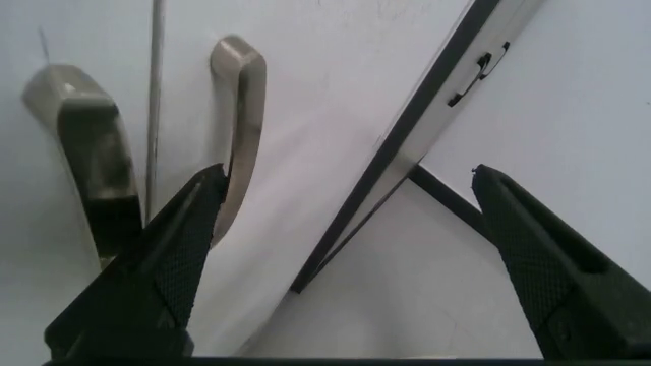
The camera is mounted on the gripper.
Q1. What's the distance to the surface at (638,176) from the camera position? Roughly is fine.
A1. Around 83 centimetres.

